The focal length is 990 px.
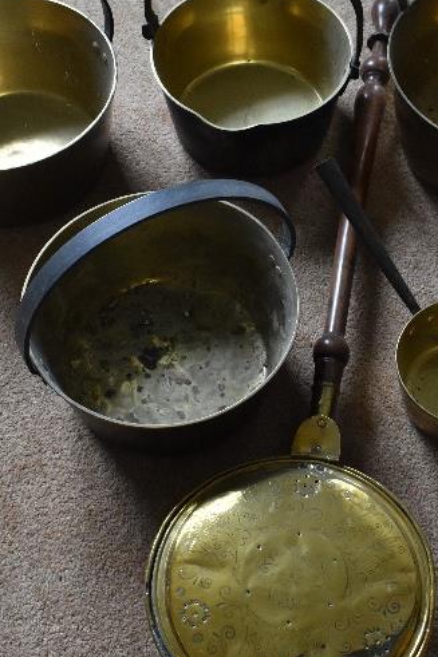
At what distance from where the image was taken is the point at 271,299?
1.40 meters

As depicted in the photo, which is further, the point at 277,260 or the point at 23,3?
the point at 23,3

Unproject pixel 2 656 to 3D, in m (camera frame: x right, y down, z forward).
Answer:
(-0.27, 0.41, 1.27)

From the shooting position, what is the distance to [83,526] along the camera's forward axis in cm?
135

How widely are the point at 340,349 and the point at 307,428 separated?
0.43 ft

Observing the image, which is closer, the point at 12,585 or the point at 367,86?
the point at 12,585

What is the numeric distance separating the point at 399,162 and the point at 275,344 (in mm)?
468

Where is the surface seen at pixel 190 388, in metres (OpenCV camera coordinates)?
(-0.04, 0.08, 1.40)

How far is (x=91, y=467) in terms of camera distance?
1396mm

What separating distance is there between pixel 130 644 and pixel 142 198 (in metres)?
0.57

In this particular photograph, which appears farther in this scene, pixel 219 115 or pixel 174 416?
pixel 219 115

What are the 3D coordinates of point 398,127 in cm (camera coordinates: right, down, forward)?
(30, -33, 162)

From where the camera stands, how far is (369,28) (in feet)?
5.88

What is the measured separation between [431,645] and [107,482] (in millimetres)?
483

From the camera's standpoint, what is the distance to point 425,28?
1.64 meters

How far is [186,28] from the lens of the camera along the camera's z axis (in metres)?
1.68

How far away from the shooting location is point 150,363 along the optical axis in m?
1.42

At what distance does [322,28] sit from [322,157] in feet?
0.70

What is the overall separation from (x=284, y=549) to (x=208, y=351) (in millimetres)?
360

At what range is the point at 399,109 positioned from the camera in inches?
59.5

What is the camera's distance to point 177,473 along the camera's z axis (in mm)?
1376
